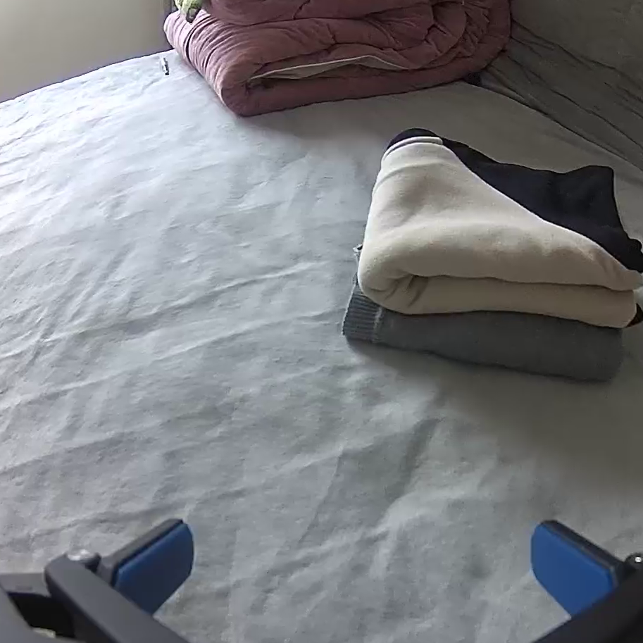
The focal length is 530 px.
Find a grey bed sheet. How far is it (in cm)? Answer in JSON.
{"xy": [120, 340], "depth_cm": 38.2}
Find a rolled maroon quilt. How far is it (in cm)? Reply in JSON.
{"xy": [359, 17], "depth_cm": 67.0}
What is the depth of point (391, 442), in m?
0.32
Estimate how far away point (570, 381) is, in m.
0.36
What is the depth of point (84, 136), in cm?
69.1
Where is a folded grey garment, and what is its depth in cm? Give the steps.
Pixel: (494, 340)
Endpoints: (478, 365), (487, 311)
Size in the image = √((487 − 478)² + (365 − 311)²) = 55 px
Physical size ≈ 3.9 cm
Depth = focal length × physical size ÷ size in the image = 530 × 3.9 ÷ 55 = 37.6 cm
